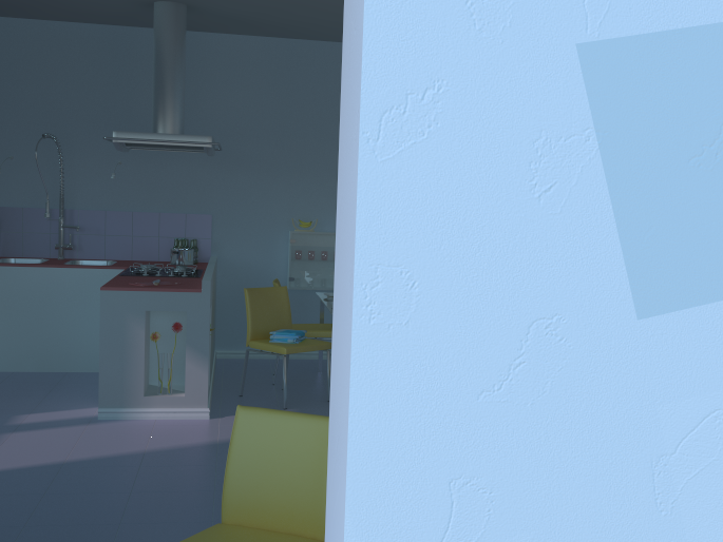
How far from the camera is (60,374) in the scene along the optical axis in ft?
21.6

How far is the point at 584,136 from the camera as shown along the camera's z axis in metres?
1.04

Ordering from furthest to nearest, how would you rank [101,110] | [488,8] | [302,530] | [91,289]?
[101,110], [91,289], [302,530], [488,8]

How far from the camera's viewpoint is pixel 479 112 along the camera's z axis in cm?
102

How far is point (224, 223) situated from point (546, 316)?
6.41 m

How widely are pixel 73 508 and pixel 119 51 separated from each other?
4.20 metres

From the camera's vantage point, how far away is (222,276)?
24.1 ft

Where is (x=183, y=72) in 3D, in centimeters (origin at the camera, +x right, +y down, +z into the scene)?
(-115, -129, 616)

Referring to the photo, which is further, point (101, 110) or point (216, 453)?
point (101, 110)

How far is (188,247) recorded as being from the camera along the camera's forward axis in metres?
7.10

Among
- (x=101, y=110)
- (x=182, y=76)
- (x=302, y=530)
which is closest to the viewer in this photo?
(x=302, y=530)

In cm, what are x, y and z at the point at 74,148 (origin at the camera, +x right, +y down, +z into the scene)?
(-213, -92, 714)

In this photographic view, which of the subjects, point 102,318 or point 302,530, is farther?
point 102,318

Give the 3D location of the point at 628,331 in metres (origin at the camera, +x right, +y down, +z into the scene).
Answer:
(0.31, 0.07, 1.06)

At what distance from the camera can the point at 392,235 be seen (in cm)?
102

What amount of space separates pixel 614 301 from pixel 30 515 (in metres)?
3.32

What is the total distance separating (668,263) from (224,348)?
21.4ft

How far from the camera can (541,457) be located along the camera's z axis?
3.49ft

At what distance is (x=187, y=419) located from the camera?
5.43m

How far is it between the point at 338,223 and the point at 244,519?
1.73 metres

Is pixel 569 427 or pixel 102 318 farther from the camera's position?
pixel 102 318

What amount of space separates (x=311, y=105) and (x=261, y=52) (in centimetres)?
55

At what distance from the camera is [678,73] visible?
1.05m
